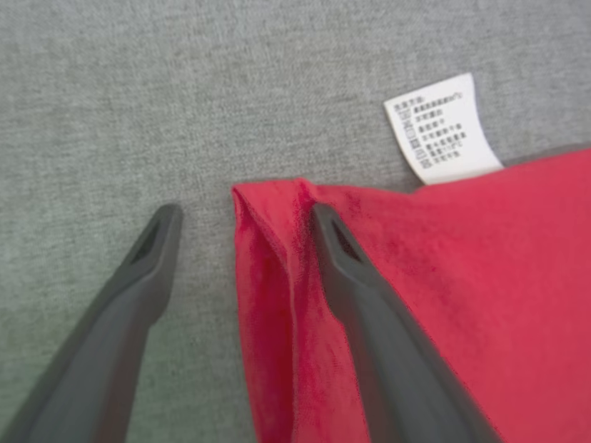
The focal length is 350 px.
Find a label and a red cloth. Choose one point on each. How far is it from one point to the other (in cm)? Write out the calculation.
Label: at (433, 118), depth ≈ 10.1 cm
Red cloth: at (544, 258), depth ≈ 10.1 cm
Gap across the image ≈ 5.4 cm
Depth gap = 10.1 - 10.1 = 0.0 cm
Total distance = √(gap across the image² + depth gap²) = √(5.4² + 0.0²) = 5.4 cm
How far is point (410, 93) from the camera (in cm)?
10.1
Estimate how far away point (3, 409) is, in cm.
9.1
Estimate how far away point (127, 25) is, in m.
0.098
